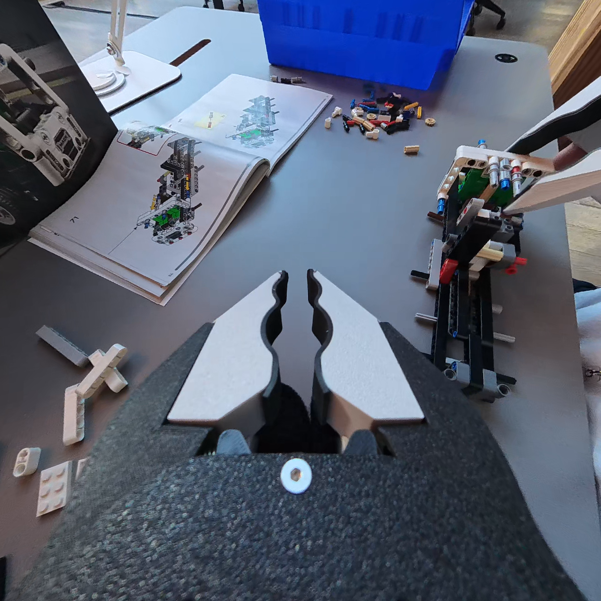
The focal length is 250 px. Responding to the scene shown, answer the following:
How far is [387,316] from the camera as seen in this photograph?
0.207 metres

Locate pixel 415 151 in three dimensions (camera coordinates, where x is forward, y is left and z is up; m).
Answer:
(0.307, -0.140, 0.182)

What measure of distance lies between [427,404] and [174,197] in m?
0.290

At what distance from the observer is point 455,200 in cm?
22.1

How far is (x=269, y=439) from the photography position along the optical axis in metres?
0.167

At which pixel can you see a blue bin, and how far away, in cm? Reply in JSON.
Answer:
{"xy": [357, 39], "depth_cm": 35.4}

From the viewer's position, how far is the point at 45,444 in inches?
6.68

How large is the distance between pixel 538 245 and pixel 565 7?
169.39 inches

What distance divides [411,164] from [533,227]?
14.2 centimetres

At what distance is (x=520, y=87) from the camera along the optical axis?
373 mm

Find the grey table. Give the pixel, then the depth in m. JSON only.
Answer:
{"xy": [325, 211], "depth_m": 0.264}

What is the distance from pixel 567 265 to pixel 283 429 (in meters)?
0.283

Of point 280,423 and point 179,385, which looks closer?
point 179,385

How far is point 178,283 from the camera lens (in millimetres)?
227

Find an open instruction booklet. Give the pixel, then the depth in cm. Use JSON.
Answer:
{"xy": [195, 182], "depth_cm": 26.4}

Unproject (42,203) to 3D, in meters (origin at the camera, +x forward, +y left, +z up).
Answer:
(0.258, 0.264, 0.099)

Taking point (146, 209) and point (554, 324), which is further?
point (146, 209)

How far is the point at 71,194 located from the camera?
0.911ft

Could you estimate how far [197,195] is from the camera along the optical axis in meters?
0.260

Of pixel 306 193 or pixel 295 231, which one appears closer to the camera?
pixel 295 231

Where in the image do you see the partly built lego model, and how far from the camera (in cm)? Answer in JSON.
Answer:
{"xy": [468, 260], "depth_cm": 18.6}
